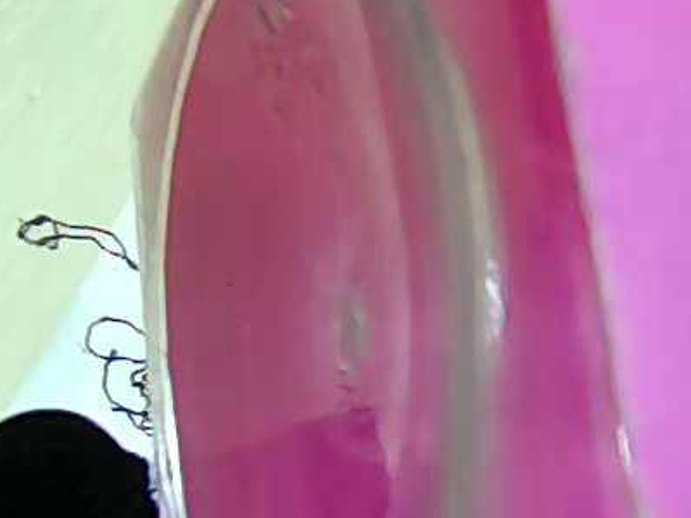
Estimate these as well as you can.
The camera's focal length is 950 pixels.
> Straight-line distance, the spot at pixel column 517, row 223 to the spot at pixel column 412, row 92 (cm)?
Approx. 1.4 centimetres.
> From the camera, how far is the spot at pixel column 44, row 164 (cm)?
Approx. 52.9 centimetres.
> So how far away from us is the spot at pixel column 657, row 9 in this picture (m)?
Approx. 0.061 metres.
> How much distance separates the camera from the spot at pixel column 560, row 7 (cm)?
Approx. 6.1 centimetres.
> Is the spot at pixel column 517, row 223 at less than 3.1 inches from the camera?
Yep.
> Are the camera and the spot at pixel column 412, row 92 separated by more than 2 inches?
Yep.
